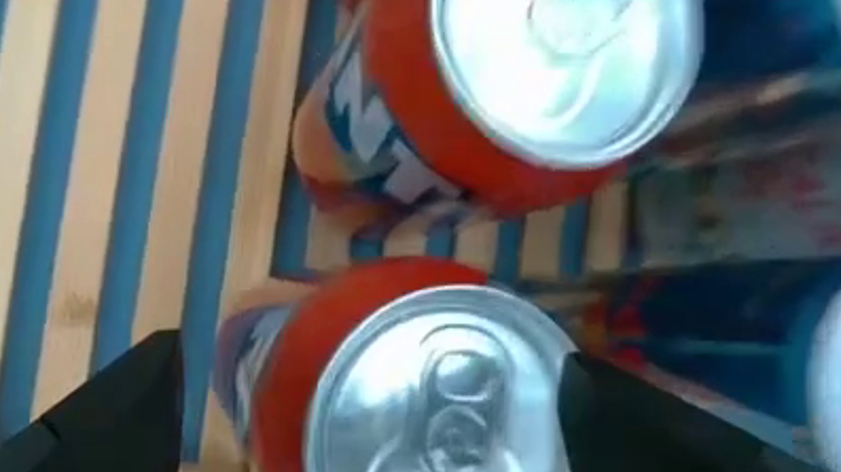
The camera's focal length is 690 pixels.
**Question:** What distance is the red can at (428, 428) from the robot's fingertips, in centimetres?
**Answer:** 0.9 cm.

